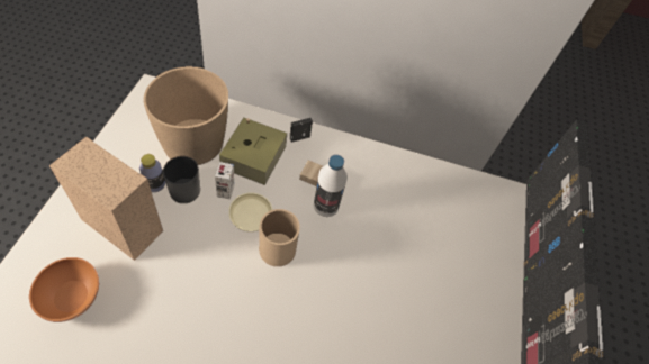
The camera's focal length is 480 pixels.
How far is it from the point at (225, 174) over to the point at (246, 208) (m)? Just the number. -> 0.097
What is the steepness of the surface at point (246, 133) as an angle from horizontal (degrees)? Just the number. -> 0
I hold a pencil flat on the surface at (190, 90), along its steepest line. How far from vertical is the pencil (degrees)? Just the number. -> 6
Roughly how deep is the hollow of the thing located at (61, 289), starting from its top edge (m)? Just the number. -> 0.042
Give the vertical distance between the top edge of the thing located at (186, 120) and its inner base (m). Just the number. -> 0.155
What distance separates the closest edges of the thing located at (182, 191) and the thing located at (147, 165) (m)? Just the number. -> 0.010
